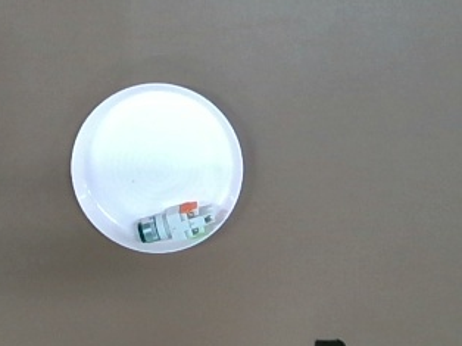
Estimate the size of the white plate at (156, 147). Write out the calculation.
Physical size ≈ 18.5 cm
Opposite edges: (71, 168), (242, 168)
Size in pixels = 242 − 71 = 171 px
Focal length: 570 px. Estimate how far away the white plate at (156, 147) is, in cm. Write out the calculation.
Depth = focal length × physical size / size in pixels = 570 × 18.5 / 171 = 61.7 cm
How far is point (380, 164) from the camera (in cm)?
62.4
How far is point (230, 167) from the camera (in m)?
0.622
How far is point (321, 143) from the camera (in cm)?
62.3
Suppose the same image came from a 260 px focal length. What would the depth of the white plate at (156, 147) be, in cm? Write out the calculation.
Depth = focal length × physical size / size in pixels = 260 × 18.5 / 171 = 28.1 cm
